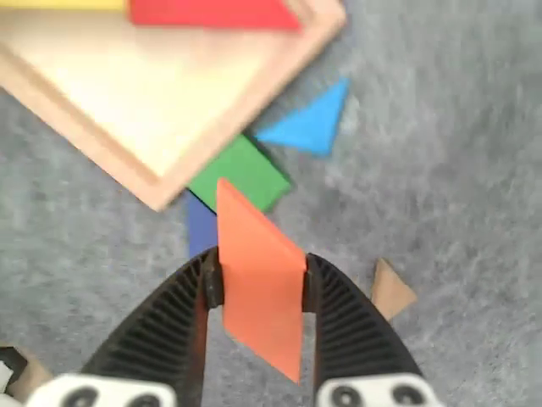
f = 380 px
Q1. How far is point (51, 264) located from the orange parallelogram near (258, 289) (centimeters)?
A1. 13.3 centimeters.

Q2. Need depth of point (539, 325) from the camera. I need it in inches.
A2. 9.8 inches.

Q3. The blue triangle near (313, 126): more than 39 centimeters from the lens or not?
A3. No.

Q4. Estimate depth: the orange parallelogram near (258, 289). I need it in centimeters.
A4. 12.6 centimeters.

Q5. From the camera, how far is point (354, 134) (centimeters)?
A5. 19.2 centimeters.

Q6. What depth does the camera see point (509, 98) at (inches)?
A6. 7.6 inches.

